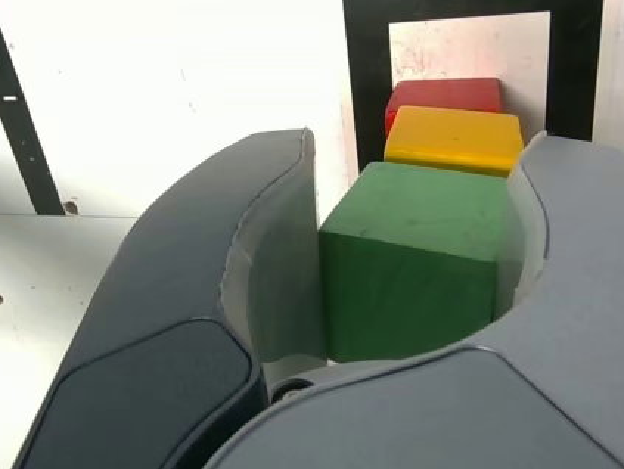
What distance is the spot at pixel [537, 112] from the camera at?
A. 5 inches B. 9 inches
B.
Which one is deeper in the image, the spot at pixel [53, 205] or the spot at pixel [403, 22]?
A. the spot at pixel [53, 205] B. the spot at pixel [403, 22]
A.
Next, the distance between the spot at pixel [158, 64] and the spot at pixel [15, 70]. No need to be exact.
3 inches
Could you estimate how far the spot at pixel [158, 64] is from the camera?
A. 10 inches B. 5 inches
A.
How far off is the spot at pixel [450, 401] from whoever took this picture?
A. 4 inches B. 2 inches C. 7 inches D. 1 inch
B.
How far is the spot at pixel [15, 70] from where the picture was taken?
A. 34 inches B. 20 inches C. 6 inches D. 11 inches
D.
